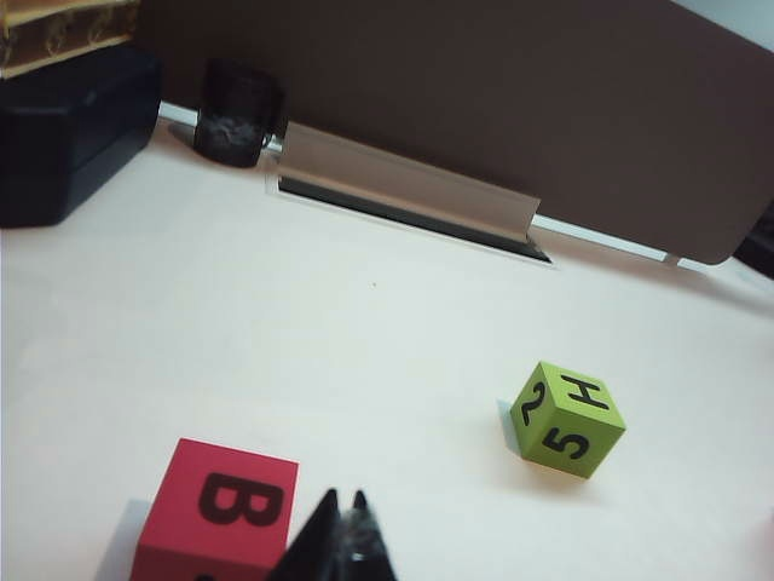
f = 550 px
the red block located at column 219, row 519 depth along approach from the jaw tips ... 7 cm.
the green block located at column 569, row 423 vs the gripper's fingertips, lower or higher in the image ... Higher.
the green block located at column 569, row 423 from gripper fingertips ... 29 cm.
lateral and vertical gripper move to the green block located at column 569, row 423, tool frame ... Right by 12 cm, down by 17 cm.
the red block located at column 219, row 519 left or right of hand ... Left.
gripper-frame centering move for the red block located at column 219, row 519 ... Left by 6 cm, down by 9 cm.
